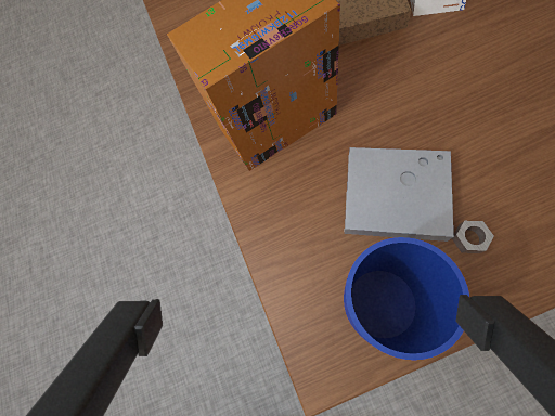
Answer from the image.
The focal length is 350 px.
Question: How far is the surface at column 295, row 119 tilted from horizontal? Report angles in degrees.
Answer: 90

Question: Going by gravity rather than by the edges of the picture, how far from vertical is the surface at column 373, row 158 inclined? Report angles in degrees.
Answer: 90

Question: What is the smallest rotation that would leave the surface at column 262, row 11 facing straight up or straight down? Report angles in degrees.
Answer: 0

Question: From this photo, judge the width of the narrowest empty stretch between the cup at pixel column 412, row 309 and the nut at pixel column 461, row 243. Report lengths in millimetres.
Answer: 65

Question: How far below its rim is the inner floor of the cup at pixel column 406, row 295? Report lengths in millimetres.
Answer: 128

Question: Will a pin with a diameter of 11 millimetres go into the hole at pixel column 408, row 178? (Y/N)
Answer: Y.

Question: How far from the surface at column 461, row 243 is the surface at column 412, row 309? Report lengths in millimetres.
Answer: 87

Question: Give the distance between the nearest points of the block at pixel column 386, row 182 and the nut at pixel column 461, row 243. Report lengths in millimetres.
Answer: 4

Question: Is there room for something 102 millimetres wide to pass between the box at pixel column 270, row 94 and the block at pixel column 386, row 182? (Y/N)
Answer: N.

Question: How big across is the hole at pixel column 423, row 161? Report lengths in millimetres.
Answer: 11

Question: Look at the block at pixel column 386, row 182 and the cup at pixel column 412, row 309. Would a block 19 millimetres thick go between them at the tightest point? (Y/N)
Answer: Y.

